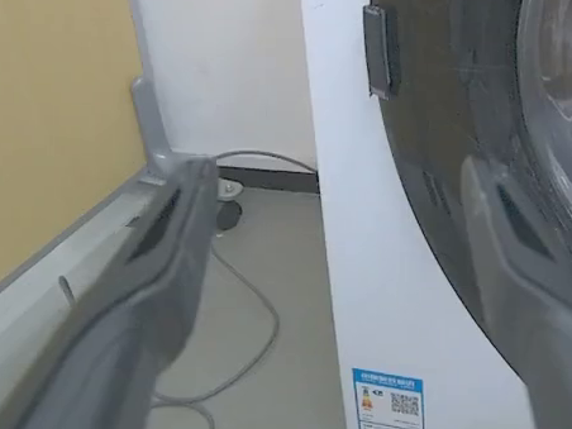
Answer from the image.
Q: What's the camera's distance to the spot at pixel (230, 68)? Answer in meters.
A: 1.100 m
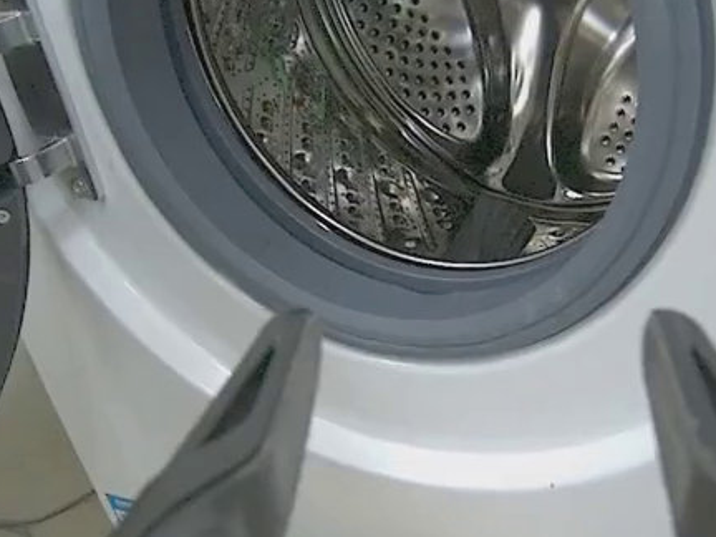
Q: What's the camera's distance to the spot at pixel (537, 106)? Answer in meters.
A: 0.755 m
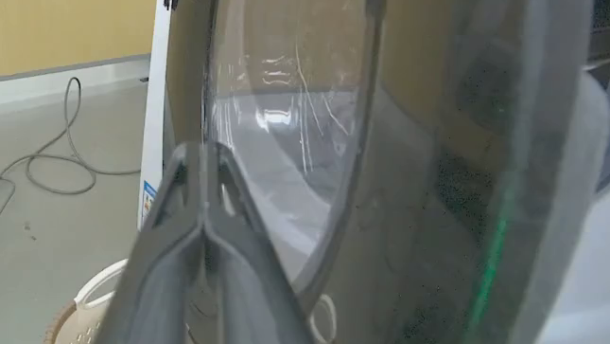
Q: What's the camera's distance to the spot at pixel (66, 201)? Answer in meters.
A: 0.795 m
